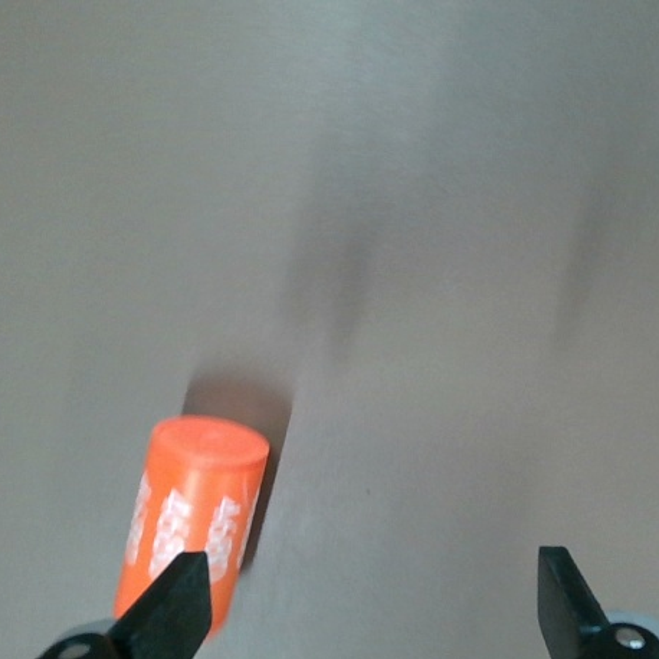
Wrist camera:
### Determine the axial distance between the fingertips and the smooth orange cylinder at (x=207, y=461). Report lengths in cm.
4.4 centimeters

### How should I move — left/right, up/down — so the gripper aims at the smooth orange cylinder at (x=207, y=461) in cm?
Left by 6.6 centimeters, up by 1.8 centimeters

